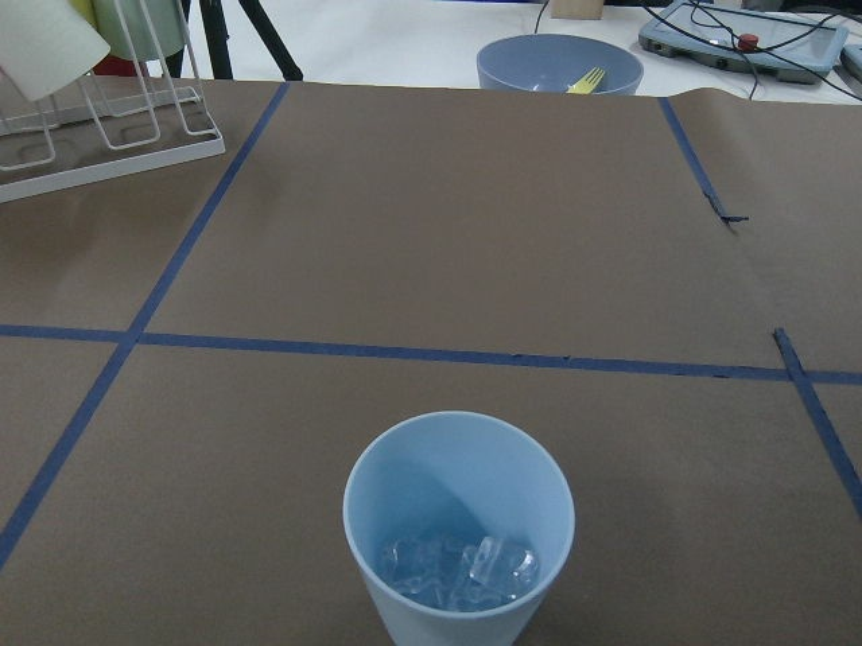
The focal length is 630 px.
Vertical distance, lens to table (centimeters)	27
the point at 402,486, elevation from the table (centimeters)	5
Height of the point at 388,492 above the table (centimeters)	6
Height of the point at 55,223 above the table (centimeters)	0
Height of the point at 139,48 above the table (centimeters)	8
